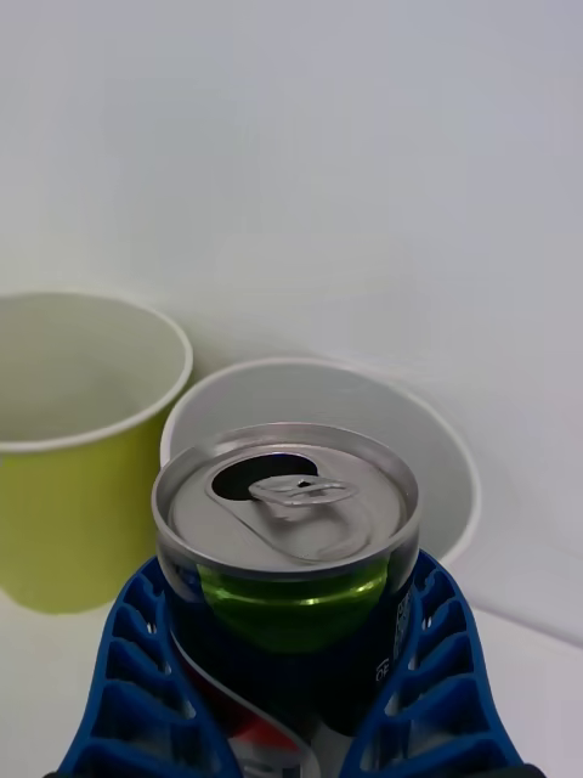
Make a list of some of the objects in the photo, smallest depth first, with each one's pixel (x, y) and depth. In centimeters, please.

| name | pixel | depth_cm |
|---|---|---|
| white paper cup | [245, 394] | 37.5 |
| green paper cup | [89, 385] | 46.7 |

